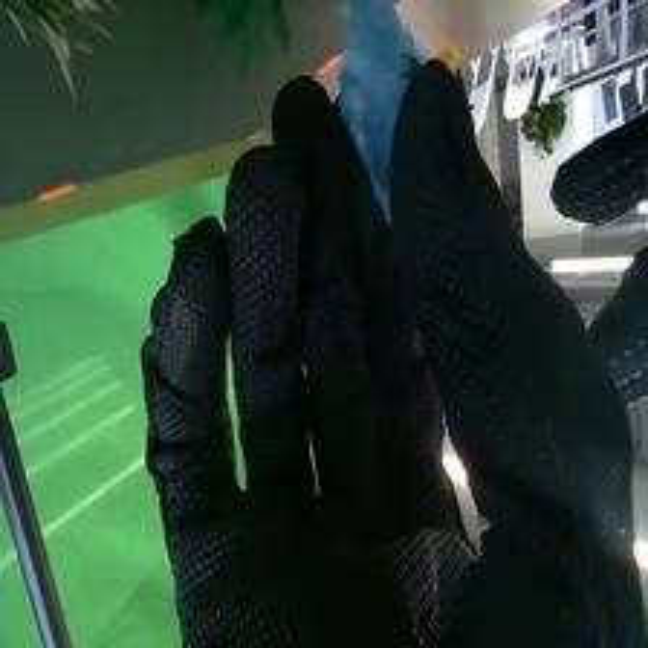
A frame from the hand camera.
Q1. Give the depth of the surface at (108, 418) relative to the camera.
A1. 39.4 inches

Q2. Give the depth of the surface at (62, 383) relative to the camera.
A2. 37.0 inches

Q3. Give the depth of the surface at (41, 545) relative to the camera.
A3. 12.6 inches

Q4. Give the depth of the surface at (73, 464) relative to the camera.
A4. 37.6 inches

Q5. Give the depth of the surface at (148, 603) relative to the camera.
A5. 41.9 inches

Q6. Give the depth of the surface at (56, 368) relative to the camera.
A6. 36.7 inches

